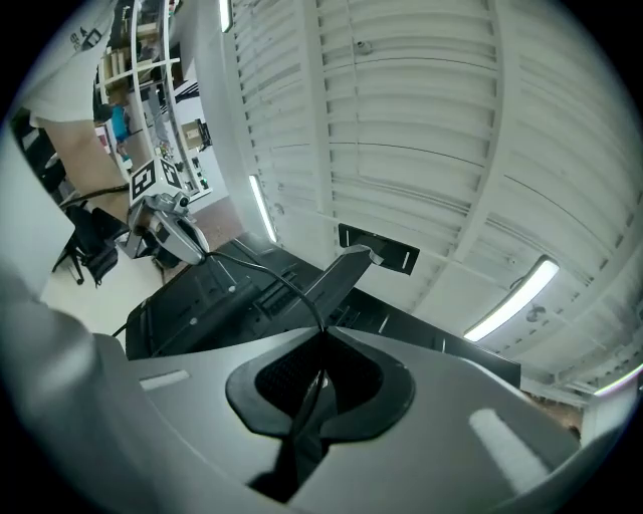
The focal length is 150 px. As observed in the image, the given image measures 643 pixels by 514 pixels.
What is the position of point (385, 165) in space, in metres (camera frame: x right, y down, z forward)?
(0.545, -0.802, 1.175)

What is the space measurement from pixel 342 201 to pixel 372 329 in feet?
5.321

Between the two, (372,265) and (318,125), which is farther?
(372,265)

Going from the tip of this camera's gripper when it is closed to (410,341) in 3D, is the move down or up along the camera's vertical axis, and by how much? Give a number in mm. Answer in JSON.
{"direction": "down", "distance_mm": 143}

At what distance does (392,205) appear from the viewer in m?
1.371

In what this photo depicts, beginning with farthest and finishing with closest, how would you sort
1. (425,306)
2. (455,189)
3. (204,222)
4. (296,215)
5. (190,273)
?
(204,222), (296,215), (425,306), (455,189), (190,273)

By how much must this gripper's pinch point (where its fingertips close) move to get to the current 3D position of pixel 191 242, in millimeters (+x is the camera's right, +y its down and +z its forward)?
(-184, -72, 71)

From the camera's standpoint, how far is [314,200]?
1965 mm

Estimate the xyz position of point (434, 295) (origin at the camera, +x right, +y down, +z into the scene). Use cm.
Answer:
(128.7, 47.0, 150.4)

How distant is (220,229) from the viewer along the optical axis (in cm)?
420.6

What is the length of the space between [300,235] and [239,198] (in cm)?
152.8

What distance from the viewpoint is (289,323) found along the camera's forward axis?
246 mm

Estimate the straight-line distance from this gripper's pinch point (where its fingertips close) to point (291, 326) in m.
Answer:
0.159

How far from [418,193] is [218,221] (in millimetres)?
5640

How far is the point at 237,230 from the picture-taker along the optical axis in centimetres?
407.6

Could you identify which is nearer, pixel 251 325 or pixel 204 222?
pixel 251 325

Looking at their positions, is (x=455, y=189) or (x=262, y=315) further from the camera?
(x=455, y=189)

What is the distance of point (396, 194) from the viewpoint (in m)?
1.278

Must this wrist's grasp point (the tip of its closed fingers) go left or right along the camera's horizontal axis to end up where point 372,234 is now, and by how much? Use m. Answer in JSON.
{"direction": "right", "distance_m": 0.143}

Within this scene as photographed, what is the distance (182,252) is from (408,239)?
170.5 centimetres

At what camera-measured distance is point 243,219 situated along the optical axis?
302.6 cm

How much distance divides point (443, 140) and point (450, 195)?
17.19 inches

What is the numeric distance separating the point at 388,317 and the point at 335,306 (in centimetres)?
17.1

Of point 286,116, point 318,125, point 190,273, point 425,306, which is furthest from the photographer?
point 425,306

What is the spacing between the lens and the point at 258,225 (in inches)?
130.37

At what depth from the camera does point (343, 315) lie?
0.353 m

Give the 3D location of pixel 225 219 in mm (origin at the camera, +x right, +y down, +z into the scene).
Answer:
(-3360, -1231, 4583)
